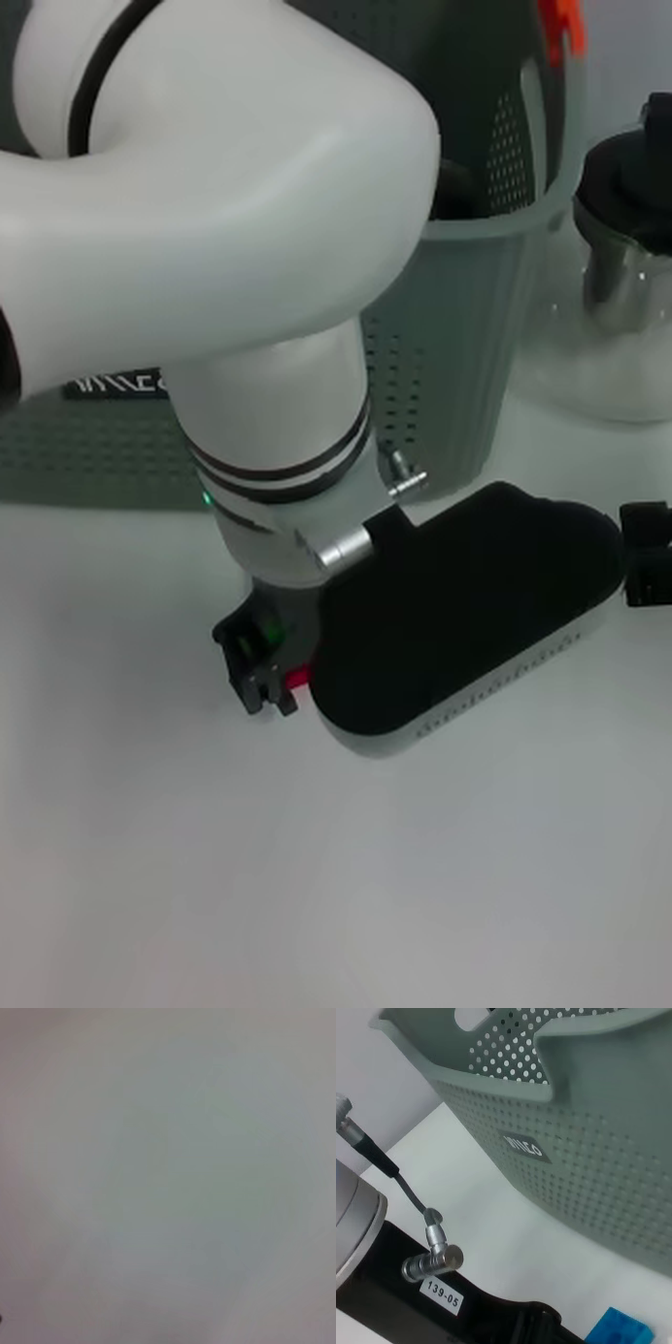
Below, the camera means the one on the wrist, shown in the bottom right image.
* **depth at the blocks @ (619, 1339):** 33.4 cm
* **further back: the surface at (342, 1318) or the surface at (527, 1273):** the surface at (342, 1318)
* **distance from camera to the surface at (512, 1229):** 48.9 cm
